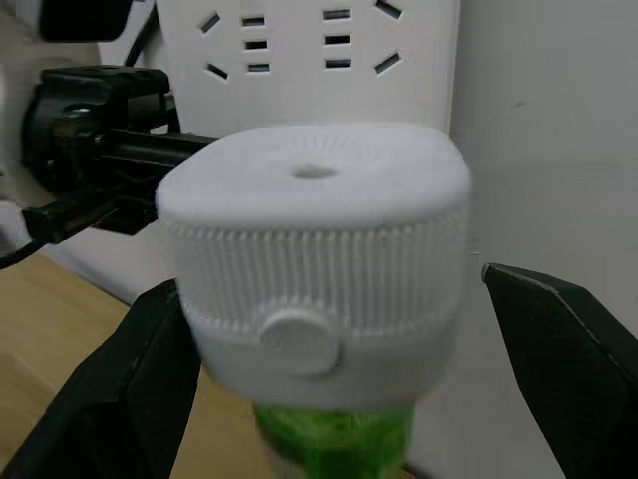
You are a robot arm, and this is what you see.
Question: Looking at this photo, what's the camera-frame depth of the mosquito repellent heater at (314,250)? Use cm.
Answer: 6.2 centimetres.

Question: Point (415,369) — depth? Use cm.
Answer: 7.7 centimetres.

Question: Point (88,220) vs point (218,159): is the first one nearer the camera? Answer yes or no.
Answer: No.

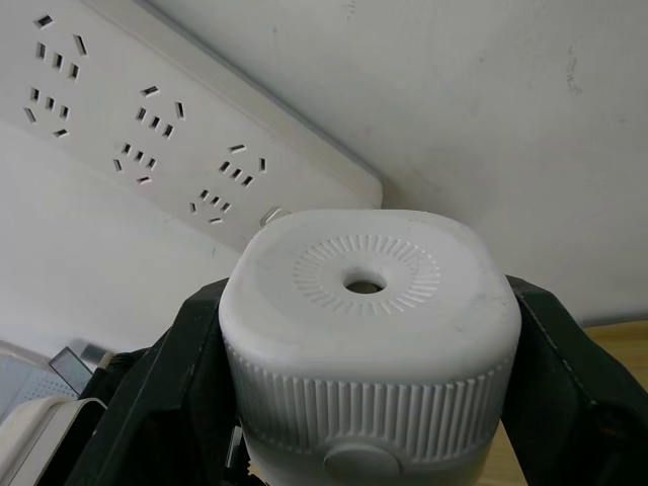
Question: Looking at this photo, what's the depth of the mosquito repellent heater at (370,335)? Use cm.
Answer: 6.3 centimetres.

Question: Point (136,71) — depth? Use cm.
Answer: 15.0 centimetres.

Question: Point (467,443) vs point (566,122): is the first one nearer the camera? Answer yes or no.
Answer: Yes.

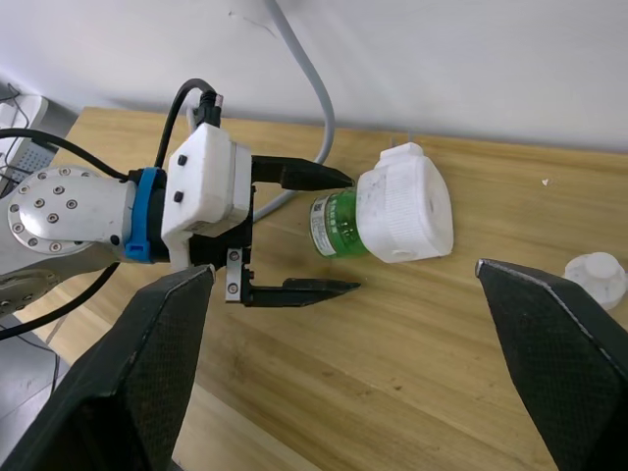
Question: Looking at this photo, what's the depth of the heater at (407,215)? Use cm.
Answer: 22.2 centimetres.

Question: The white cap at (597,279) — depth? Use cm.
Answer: 19.9 centimetres.

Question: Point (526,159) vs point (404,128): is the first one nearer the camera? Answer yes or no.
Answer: Yes.

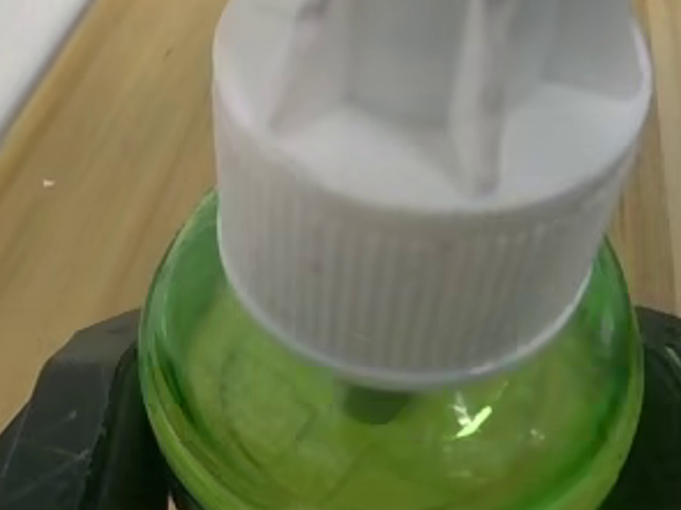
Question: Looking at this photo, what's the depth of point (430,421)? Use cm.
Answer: 6.2 centimetres.

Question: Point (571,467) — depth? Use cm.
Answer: 6.8 centimetres.

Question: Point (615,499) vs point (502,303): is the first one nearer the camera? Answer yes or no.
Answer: No.

